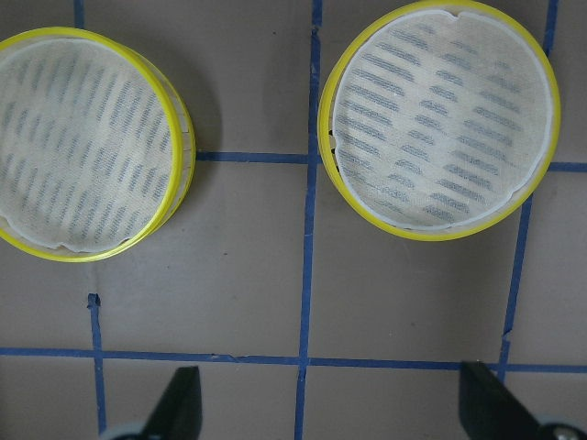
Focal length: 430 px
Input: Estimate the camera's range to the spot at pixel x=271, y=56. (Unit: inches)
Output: 17.3 inches.
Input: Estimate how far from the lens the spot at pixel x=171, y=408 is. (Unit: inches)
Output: Roughly 4.6 inches from the viewpoint.
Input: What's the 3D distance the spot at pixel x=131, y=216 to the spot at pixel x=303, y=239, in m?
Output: 0.184 meters
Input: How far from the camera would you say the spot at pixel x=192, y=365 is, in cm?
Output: 51.0 centimeters from the camera.
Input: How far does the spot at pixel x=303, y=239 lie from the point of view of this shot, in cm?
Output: Estimated at 47.8 centimeters.
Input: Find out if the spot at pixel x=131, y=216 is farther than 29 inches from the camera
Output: No
